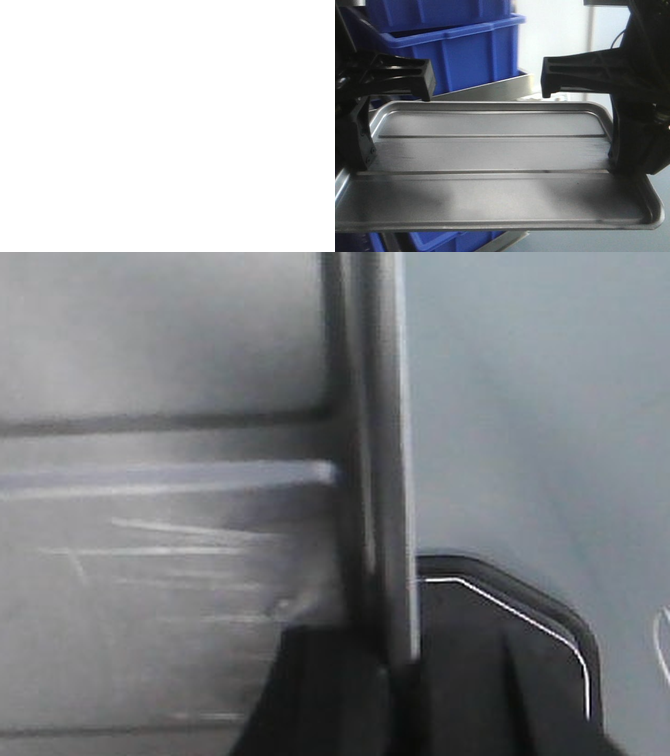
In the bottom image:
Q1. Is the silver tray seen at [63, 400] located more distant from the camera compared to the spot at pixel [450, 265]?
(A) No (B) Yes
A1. A

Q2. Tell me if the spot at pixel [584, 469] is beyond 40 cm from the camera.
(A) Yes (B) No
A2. A

